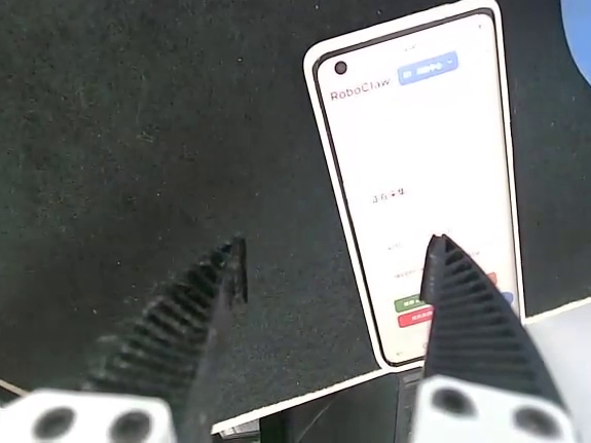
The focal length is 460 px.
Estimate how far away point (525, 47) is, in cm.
17.5
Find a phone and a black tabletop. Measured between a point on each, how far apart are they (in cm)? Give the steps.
Phone: pixel (420, 175), depth: about 19.0 cm
Black tabletop: pixel (123, 105), depth: about 17.6 cm
Gap in the image plane: about 11.9 cm
Depth gap = 19.0 - 17.6 = 1.4 cm
Total distance = sqrt(gap in the image plane^2 + depth gap^2) = sqrt(11.9^2 + 1.4^2) = 12.0 cm
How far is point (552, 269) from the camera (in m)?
0.214
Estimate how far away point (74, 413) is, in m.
0.075
